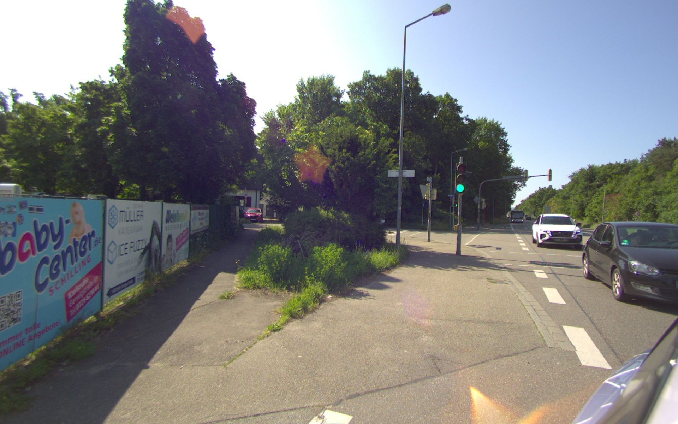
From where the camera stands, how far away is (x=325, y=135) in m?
15.4

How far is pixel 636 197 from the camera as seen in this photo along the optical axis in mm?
59838

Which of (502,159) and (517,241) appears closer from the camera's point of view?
(517,241)

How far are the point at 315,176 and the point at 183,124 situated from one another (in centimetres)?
582

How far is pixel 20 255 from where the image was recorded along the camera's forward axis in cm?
305

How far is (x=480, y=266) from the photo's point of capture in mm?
10209

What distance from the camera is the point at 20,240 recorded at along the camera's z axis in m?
3.05

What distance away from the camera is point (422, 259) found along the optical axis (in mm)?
11624

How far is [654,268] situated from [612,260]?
1.01m

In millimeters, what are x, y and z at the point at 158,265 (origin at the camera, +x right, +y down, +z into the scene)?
(-3402, 1077, 6784)

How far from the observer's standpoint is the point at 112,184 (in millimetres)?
22152

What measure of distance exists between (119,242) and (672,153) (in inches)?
2833

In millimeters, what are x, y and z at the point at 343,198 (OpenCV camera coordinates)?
(355, -348, 13757)

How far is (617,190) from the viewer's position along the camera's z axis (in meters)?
74.1

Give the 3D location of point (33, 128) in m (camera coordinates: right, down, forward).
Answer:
(-19.14, -4.86, 22.30)

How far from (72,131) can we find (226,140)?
864 cm

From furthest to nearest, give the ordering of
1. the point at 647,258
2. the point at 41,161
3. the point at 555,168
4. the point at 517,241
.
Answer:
the point at 555,168 → the point at 41,161 → the point at 517,241 → the point at 647,258

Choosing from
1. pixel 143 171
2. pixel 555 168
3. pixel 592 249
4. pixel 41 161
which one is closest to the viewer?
pixel 592 249

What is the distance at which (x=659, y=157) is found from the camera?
53866mm

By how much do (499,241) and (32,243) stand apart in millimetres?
20720

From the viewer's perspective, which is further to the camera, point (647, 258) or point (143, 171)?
point (143, 171)

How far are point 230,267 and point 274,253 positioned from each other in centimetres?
240

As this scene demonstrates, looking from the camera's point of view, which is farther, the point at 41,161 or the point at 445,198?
the point at 445,198
